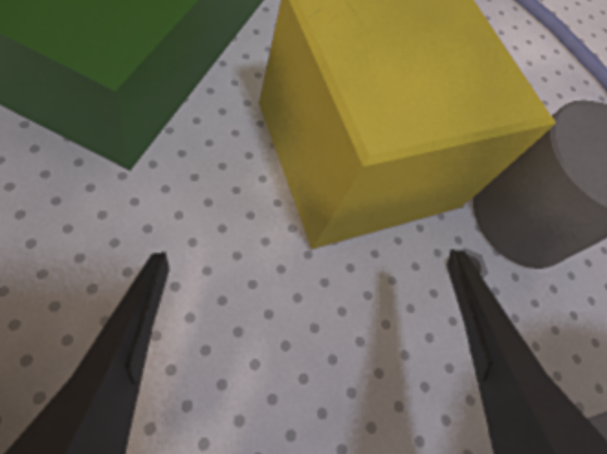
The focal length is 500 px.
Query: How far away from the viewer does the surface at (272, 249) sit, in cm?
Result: 14.1
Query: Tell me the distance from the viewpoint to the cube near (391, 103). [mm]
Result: 104
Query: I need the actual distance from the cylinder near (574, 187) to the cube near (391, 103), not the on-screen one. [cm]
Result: 5.2
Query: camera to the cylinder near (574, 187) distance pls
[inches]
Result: 4.7
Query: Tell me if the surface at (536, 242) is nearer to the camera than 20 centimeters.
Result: yep
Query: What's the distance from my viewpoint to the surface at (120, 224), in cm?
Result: 13.5
